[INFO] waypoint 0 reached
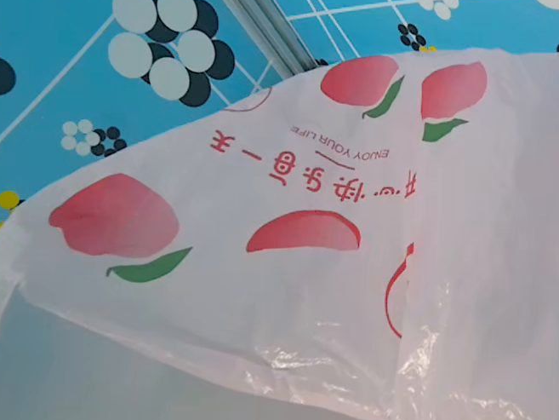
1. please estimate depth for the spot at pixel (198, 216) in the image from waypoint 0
341 mm
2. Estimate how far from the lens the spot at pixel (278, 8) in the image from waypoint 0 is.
813 mm
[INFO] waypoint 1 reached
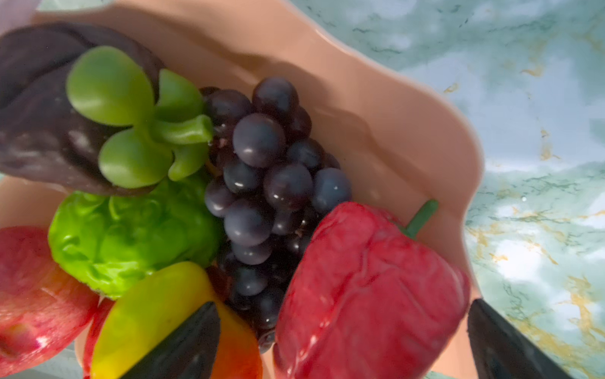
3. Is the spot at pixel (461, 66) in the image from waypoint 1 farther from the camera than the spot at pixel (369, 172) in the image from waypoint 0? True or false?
False
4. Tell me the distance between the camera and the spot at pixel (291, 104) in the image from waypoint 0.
405 mm
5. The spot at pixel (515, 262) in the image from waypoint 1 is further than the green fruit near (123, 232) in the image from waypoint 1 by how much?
29 mm
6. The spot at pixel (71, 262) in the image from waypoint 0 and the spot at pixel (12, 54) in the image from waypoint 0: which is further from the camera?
The spot at pixel (12, 54) in the image from waypoint 0
